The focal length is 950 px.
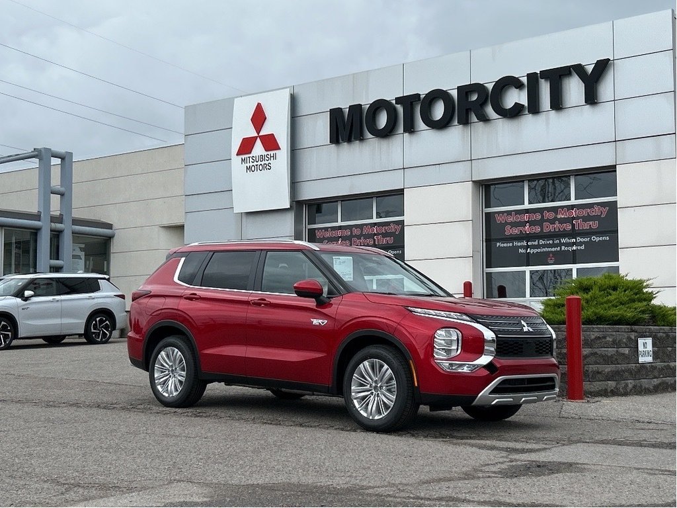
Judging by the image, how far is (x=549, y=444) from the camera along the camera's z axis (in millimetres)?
8289

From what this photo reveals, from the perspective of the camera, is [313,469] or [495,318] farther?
[495,318]

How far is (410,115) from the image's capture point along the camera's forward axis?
2030cm

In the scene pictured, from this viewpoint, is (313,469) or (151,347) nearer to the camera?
(313,469)

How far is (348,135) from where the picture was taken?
21266mm

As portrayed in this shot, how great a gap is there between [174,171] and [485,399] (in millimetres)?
26484

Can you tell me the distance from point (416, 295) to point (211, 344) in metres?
2.34

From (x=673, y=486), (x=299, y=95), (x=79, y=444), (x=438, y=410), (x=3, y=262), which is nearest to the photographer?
(x=673, y=486)

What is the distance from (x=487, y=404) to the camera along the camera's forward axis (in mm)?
8492

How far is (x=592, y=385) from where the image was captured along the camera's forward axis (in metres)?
11.8

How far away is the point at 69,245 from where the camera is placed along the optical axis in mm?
31500

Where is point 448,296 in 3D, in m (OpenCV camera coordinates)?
(1.12, 0.43, 9.64)

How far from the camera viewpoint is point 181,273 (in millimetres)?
10945

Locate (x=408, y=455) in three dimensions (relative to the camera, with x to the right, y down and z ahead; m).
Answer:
(0.55, 1.59, 7.45)

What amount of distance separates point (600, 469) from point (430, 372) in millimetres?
1990

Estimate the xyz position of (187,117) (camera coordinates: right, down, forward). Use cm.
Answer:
(-392, -354, 2455)

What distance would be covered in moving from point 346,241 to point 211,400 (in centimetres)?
1061

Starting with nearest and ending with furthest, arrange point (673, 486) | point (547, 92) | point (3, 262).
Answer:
1. point (673, 486)
2. point (547, 92)
3. point (3, 262)

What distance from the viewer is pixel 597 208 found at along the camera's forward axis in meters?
18.0

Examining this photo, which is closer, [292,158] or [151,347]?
[151,347]

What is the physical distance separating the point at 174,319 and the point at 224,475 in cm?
427

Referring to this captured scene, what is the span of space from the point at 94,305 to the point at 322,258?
1458 cm

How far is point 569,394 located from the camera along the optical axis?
449 inches
